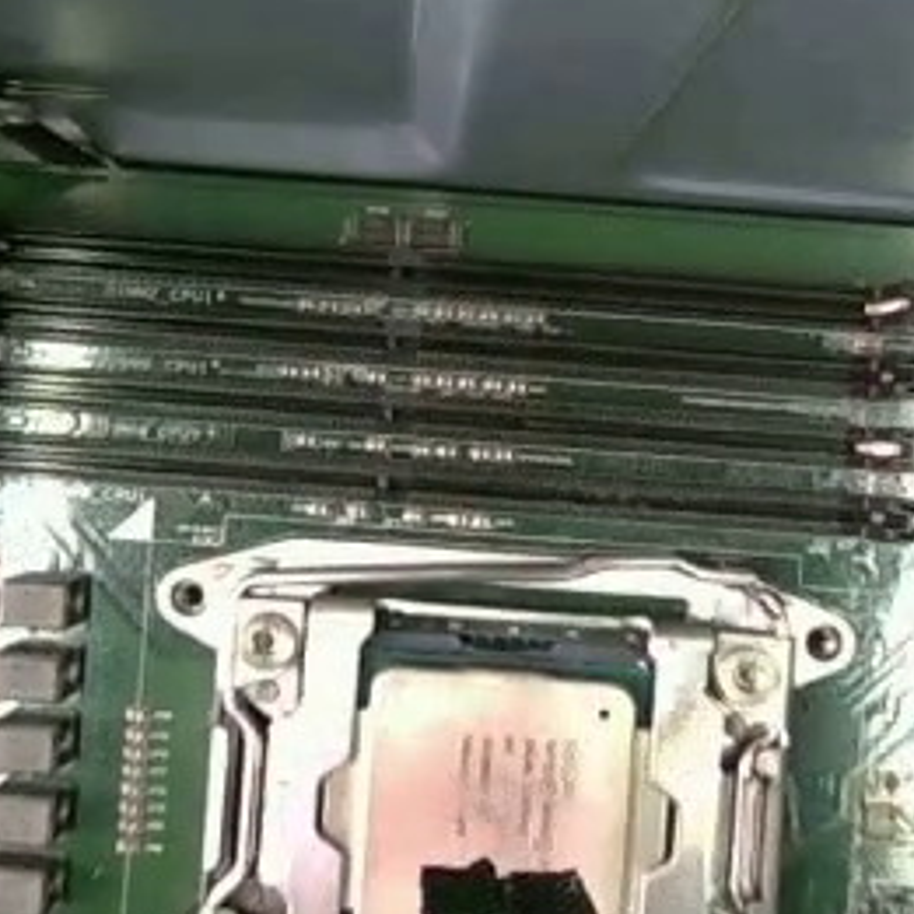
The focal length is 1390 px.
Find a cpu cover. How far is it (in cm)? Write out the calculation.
Pixel: (285, 807)
Opposite edges: (211, 786), (781, 818)
Apparent span = sqrt((781 - 211)^2 + (818 - 786)^2) = 571 px
Real span ≈ 8.2 cm
Depth = focal length * real span / apparent span = 1390 * 8.2 / 571 = 20.0 cm
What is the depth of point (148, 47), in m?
0.16
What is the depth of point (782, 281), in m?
0.20
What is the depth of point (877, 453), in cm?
20.3
